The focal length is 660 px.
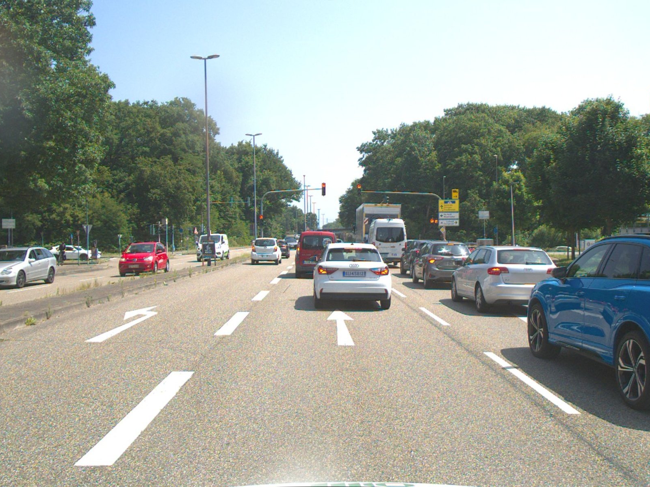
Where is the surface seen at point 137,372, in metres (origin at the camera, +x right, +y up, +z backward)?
(-2.13, -1.40, -7.47)

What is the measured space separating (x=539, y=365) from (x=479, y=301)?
652 cm

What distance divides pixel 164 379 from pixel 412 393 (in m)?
2.64

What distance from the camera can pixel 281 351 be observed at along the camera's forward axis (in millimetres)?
8899

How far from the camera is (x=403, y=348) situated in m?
9.31

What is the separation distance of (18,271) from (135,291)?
872 cm

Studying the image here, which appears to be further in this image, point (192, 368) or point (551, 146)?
point (551, 146)

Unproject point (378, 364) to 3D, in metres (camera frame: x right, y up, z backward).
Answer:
(0.65, -1.41, -8.01)

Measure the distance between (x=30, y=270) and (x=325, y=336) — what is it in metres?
17.7

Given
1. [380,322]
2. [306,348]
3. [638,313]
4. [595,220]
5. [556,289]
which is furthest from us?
[595,220]

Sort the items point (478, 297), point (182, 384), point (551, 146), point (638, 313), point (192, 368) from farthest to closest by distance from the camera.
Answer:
1. point (551, 146)
2. point (478, 297)
3. point (192, 368)
4. point (182, 384)
5. point (638, 313)

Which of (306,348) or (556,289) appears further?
(306,348)

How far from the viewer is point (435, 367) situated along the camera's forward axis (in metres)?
7.91

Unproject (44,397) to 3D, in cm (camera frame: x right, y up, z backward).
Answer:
(-268, -140, -627)

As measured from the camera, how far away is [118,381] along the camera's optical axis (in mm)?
6952

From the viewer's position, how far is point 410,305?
1523 cm

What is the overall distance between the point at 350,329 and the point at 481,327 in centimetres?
236

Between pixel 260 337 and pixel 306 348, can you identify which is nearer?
pixel 306 348

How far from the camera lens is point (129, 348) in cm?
906

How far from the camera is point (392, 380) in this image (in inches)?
280

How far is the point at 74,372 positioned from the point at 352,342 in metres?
3.96

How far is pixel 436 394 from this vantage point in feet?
21.3

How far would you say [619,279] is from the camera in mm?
6770
